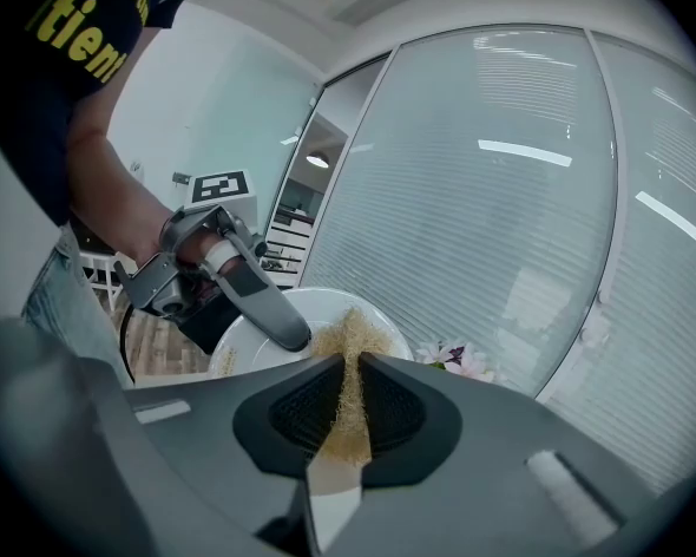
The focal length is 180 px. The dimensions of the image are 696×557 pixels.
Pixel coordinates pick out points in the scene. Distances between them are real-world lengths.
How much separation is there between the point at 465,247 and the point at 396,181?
0.363m

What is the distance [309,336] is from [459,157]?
0.654m

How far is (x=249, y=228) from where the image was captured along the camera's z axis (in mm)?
176

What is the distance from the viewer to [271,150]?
128.2cm

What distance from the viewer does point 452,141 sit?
0.446 meters

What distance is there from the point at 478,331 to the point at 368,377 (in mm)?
466

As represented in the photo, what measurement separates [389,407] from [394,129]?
91.7cm

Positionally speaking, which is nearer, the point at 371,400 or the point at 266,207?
the point at 371,400

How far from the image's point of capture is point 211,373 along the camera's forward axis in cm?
11.0

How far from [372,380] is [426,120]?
33.16 inches

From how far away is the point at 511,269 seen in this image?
1.153ft

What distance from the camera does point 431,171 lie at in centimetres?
50.9

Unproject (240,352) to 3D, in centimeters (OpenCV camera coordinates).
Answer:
(-8.7, 6.0, 12.6)

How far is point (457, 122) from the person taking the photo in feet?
1.393

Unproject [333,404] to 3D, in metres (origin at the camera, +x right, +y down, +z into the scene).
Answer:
(-0.010, 0.079, 0.099)

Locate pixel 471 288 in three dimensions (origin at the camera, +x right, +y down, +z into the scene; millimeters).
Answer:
(339, 31, 427)

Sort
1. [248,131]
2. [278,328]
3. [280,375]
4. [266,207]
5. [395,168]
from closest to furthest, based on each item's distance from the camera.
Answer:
[280,375] < [278,328] < [395,168] < [248,131] < [266,207]

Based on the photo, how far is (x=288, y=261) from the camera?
2.214 metres

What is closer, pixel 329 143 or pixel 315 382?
pixel 315 382

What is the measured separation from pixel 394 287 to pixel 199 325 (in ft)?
1.812

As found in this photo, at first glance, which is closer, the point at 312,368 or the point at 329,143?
the point at 312,368

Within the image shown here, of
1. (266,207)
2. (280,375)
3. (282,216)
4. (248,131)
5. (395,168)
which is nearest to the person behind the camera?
(280,375)

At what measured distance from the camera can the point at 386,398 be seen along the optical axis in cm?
7.9
